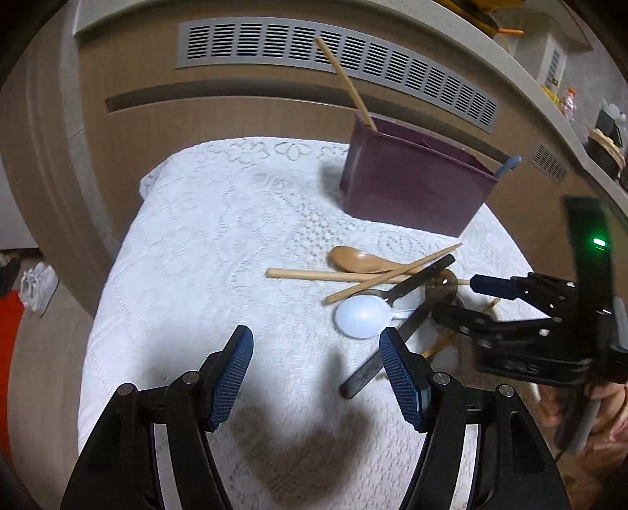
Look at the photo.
The purple utensil holder at (415, 185) is how far from the blue handle at (508, 164)?
13.9 cm
The white spoon at (362, 315) is how far from the spot at pixel (287, 358)?
6.2 cm
The wooden chopstick at (349, 86) is how far from the wooden spoon at (353, 258)?
15.8 cm
The spot at pixel (485, 285) is how far from the spot at pixel (239, 405)?
23.2 cm
The spot at pixel (243, 204) is how far from the spot at pixel (272, 136)?
17.2 cm
The spot at pixel (382, 84) is how far from the spot at pixel (244, 229)?
31.1 cm
Tell me the distance between the camera and the wooden spoon at (353, 258).
21.8 cm
